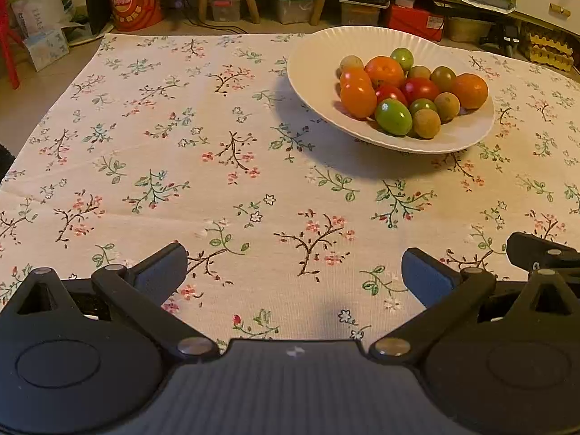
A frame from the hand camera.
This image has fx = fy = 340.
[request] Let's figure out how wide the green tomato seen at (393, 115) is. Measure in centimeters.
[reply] 3.4 centimeters
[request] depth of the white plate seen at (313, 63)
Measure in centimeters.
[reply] 33.1 centimeters
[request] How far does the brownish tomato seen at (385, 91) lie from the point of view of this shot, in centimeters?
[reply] 29.5 centimeters
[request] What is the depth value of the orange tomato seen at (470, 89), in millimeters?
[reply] 282 millimeters
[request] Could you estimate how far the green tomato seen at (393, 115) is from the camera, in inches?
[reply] 10.5 inches
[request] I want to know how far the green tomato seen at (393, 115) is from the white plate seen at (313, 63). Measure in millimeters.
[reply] 111 millimeters
